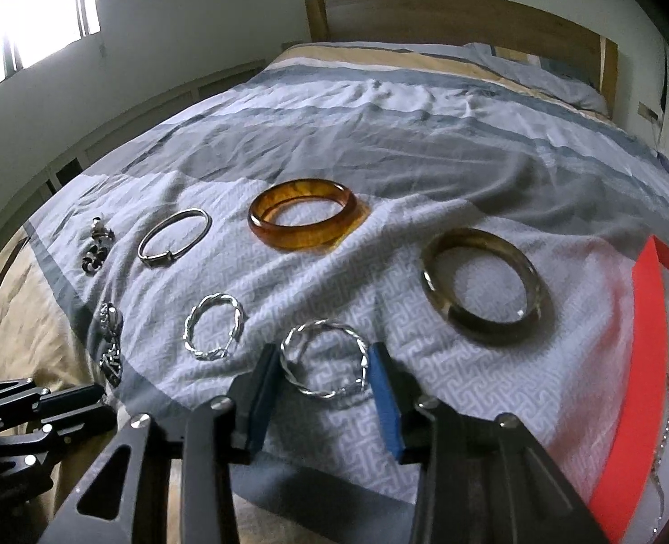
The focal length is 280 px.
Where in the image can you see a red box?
(640,381)

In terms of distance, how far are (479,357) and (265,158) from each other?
0.27 metres

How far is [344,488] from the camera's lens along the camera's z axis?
0.08 m

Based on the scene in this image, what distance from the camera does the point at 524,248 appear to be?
0.15 metres

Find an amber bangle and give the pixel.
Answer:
(304,220)

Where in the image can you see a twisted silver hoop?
(325, 365)

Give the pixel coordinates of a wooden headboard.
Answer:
(464, 24)

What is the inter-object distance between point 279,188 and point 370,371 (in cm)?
15.5

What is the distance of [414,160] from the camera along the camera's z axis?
232 mm

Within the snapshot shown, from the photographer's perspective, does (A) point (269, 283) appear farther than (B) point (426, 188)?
No

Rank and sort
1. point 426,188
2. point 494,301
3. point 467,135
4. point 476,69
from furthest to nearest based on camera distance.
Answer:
1. point 476,69
2. point 467,135
3. point 426,188
4. point 494,301

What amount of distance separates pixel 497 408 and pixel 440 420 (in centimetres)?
4.3

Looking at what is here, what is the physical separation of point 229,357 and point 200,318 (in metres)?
0.04

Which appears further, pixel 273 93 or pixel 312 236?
pixel 273 93

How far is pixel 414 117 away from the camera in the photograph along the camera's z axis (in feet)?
1.10

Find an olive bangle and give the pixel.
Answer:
(482, 286)

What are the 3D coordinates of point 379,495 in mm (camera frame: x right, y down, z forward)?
(16, 78, 72)

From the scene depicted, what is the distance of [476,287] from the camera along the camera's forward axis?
0.13 m

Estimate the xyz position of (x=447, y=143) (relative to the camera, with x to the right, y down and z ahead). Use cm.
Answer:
(12.4, -14.0, 26.1)

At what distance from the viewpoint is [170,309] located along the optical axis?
0.15 m

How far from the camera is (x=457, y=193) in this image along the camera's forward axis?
0.19m

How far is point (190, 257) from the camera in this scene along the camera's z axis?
6.89 inches
